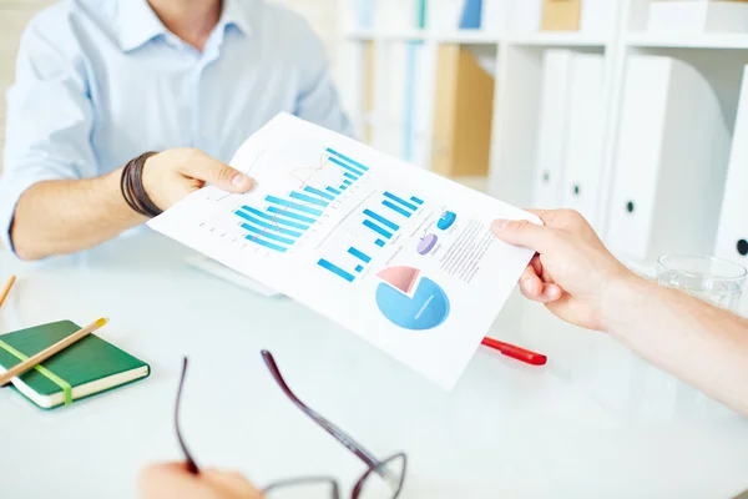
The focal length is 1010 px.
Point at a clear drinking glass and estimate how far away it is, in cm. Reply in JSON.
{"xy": [704, 278], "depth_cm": 103.0}
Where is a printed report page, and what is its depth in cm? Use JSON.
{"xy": [359, 241], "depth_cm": 87.3}
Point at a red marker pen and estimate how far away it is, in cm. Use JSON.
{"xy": [515, 352], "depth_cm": 93.4}
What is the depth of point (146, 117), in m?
1.329
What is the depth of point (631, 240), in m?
1.333
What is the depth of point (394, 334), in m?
0.811
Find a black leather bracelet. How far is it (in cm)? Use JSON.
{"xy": [137, 187], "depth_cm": 102.5}
